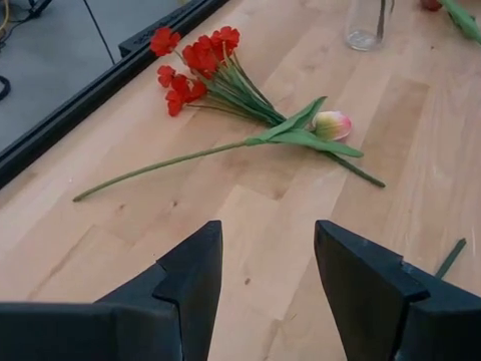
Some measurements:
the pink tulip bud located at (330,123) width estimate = 4 centimeters
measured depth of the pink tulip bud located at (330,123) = 33 centimeters
